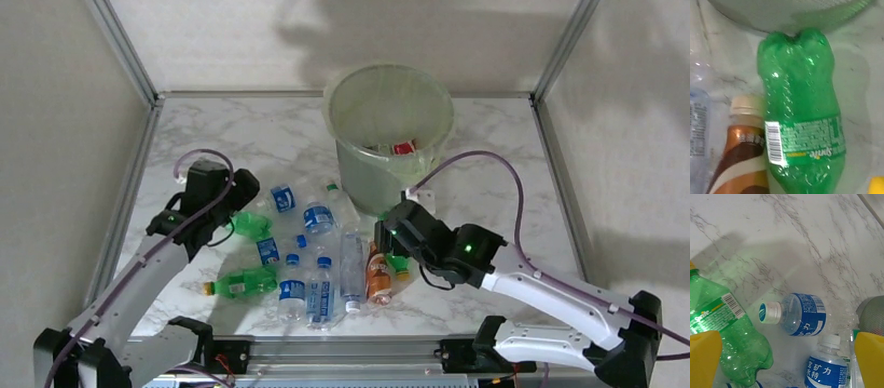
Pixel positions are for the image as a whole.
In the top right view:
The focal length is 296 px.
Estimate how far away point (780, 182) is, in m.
0.219
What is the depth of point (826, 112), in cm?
21.2
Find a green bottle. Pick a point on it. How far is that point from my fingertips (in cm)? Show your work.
Where the fingertips would meet: at (758, 190), depth ≈ 9.3 cm
Green bottle: at (801, 112), depth ≈ 21.1 cm
Ahead = object depth − fingertip depth = 21.1 − 9.3 = 11.8 cm
Right of the fingertips ≈ 3.2 cm
Down from the fingertips ≈ -1.1 cm
Straight-line distance = √(ahead² + right² + down²) = √(11.8² + 3.2² + (-1.1)²) = 12.3 cm
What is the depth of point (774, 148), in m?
0.214
